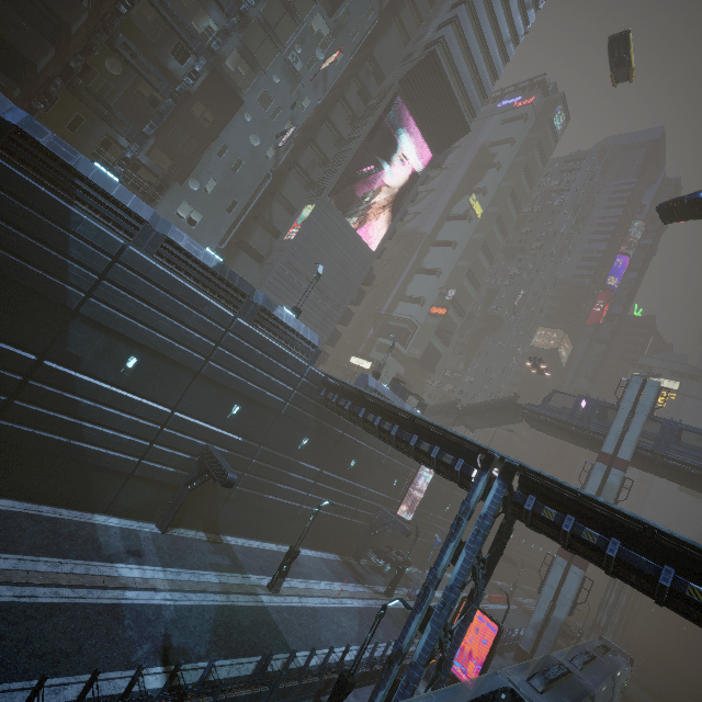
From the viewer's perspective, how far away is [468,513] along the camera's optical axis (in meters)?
14.5

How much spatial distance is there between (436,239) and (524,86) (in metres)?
38.0

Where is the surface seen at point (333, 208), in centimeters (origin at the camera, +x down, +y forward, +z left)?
(-1405, 3472, 168)

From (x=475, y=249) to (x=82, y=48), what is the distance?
55267 millimetres

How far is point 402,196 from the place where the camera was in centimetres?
4222

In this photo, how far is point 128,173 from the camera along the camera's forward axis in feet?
85.2

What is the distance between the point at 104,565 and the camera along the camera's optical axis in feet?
47.8

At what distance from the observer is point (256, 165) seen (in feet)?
100

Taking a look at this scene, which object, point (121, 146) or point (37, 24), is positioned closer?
point (37, 24)

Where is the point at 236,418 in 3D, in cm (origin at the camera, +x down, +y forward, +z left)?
(405, 2106, 688)

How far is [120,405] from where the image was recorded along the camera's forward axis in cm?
1684

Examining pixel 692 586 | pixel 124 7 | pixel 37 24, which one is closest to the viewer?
pixel 692 586

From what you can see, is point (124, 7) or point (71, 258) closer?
point (71, 258)

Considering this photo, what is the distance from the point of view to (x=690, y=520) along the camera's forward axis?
239 feet

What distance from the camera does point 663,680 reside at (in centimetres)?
5947

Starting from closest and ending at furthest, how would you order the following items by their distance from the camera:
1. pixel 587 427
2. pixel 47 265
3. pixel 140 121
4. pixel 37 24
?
pixel 47 265, pixel 37 24, pixel 140 121, pixel 587 427

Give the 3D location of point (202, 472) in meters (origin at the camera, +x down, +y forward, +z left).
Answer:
(6.53, 18.91, 8.01)

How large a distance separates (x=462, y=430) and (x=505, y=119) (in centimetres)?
6162

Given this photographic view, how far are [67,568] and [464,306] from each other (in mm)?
60563

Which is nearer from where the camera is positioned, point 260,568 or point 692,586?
point 692,586

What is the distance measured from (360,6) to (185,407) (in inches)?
1569

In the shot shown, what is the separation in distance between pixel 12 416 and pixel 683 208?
3752 cm

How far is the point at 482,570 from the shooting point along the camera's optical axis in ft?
48.2
